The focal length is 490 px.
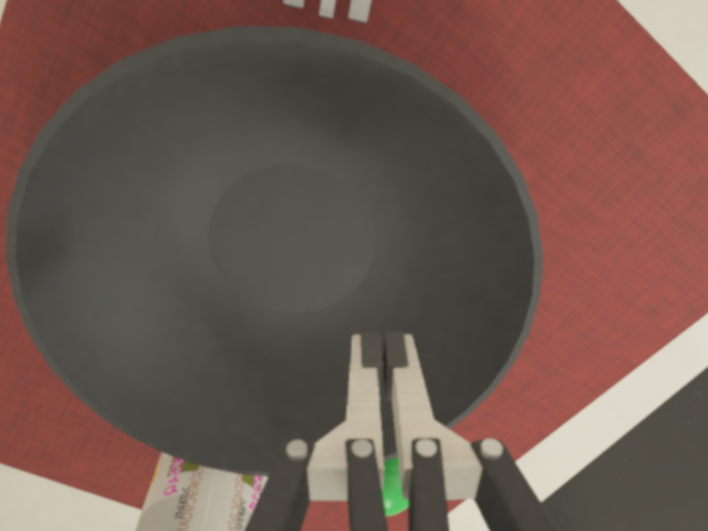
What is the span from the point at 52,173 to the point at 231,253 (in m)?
0.081

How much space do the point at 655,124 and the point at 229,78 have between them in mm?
172

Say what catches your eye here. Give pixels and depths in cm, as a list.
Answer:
- bottle [189,522]: 19.4 cm
- bowl [267,241]: 21.8 cm

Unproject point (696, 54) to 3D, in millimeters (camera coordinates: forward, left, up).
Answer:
(192, -132, 81)

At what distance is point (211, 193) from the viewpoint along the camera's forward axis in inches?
8.04

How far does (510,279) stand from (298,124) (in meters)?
0.101

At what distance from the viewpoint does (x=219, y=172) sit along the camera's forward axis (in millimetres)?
199

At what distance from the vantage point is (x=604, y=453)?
1.530m

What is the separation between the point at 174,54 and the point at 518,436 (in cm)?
27.7

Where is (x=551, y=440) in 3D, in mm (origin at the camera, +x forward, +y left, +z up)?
(302, -123, -109)

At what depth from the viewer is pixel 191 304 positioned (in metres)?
0.226

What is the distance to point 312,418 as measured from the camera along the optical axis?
23.4cm

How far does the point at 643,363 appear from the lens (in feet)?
0.898

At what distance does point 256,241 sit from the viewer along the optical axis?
0.713 ft

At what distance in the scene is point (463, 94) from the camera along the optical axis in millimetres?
195
